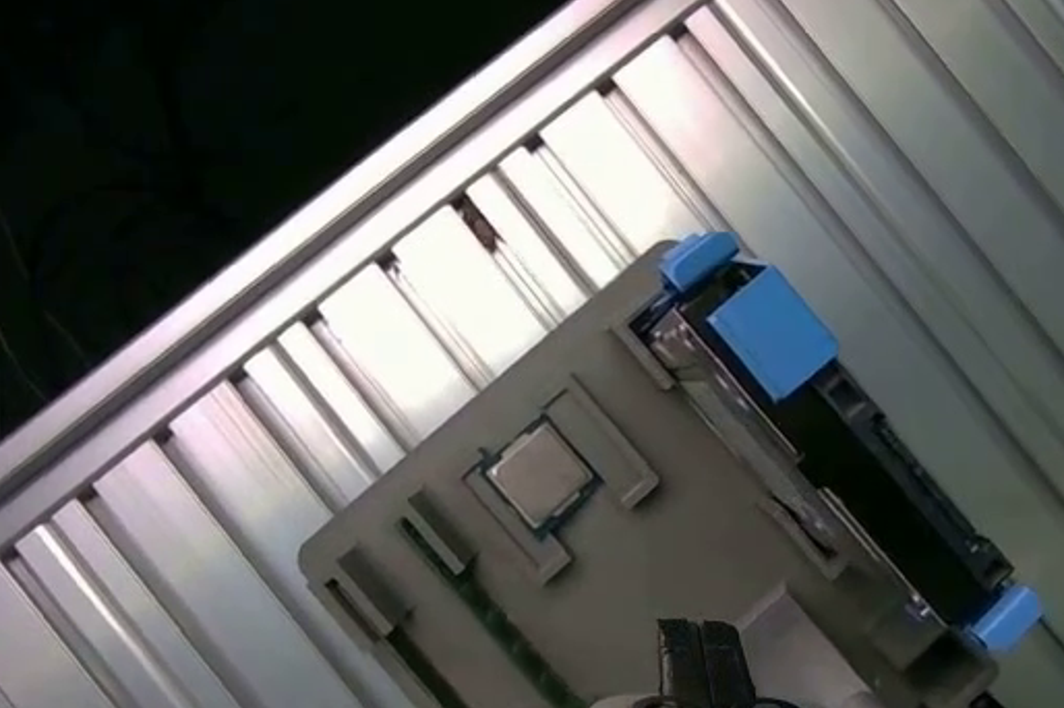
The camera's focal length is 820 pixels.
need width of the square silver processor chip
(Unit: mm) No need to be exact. Looks like 32 mm.
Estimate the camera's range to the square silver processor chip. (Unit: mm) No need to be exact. It's roughly 330 mm from the lens.
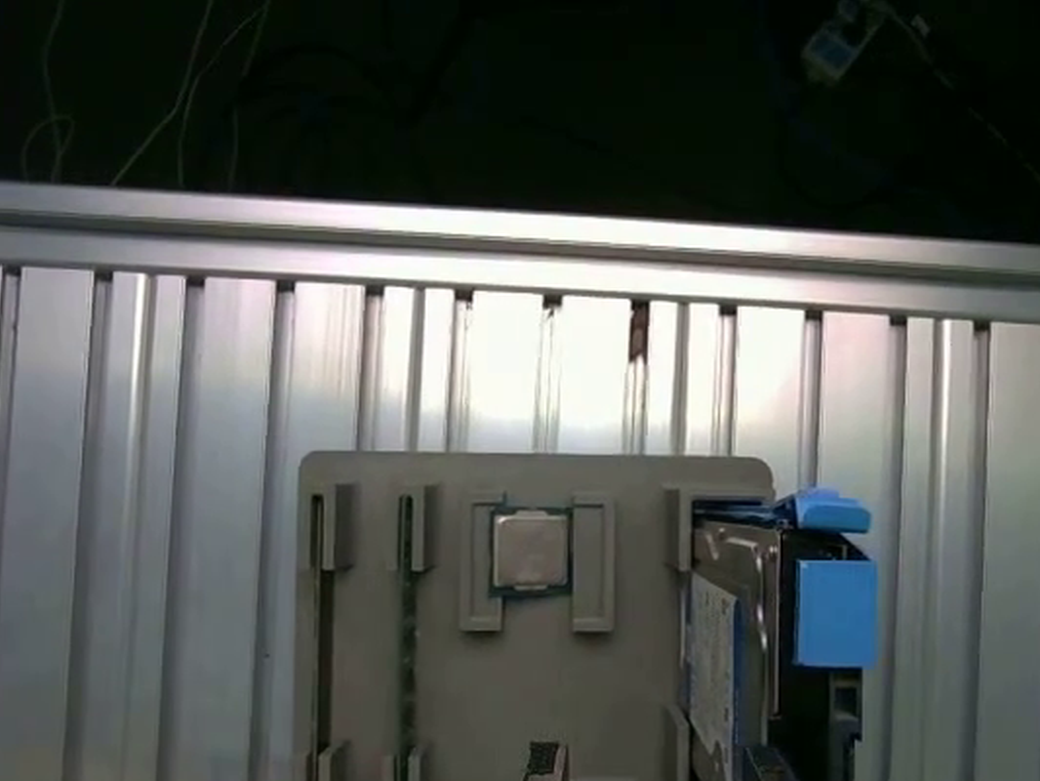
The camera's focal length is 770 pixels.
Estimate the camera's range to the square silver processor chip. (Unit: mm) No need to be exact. It's roughly 329 mm from the lens.
